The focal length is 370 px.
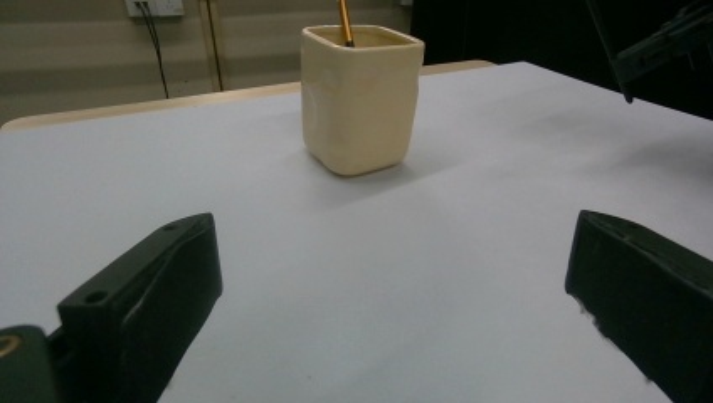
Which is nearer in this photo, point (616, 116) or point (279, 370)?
point (279, 370)

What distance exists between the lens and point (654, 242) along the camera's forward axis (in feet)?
0.24

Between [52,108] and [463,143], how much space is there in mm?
1383

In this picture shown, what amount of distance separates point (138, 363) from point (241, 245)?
0.618 feet

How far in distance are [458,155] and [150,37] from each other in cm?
129.3

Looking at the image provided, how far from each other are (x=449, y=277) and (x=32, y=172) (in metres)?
0.34

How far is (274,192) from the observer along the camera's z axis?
29.7 centimetres

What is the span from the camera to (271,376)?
0.17m

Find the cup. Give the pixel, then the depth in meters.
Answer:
[362,94], 0.272 meters

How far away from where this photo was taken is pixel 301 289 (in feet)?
0.71

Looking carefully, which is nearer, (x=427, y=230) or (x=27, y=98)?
(x=427, y=230)

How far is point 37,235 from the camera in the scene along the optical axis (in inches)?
9.47

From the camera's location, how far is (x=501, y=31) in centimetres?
131.8

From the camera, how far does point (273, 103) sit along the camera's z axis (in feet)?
1.48

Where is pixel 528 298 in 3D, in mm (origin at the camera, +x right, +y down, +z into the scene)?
(107, 60, 223)

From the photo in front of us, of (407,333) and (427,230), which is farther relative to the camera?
(427,230)

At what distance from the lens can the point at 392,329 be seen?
7.82 inches

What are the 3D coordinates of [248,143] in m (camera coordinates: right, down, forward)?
(-0.107, -0.057, 0.361)
